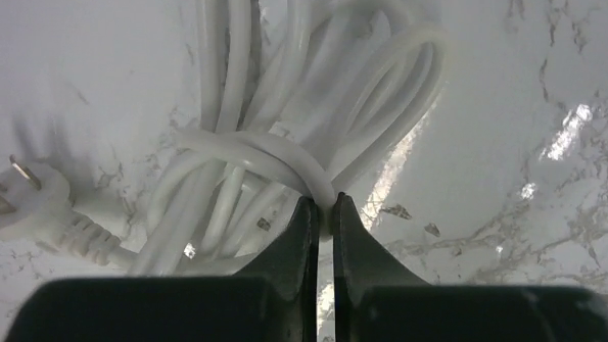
Can you tell how far the white plug @ 29,200 is from the camera? 16.7 cm
Which way is the white plug @ 29,200, left or right of the gripper jaws? Left
